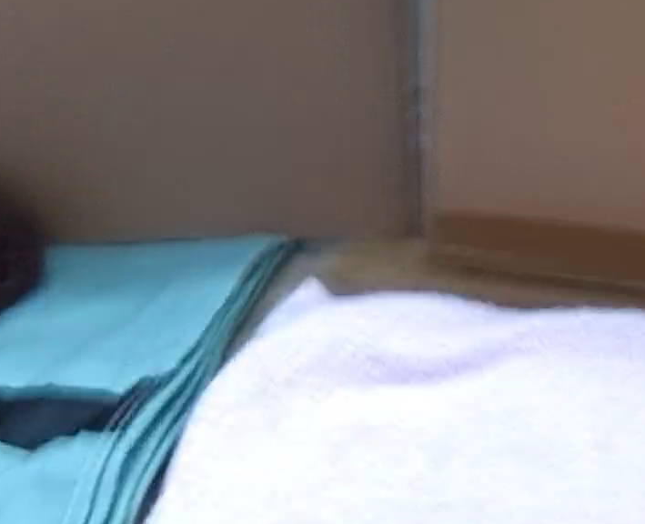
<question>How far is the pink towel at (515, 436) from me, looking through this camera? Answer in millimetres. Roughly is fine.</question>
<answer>Maybe 164 millimeters.</answer>
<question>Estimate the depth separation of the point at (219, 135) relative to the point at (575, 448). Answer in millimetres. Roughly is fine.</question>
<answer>The point at (219, 135) is farther by 103 millimeters.</answer>
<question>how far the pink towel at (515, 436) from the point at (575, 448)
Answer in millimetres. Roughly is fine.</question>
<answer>Around 16 millimeters.</answer>
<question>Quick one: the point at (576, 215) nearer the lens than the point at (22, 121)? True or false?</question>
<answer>true</answer>
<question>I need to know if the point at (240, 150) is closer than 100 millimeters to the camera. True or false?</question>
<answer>false</answer>
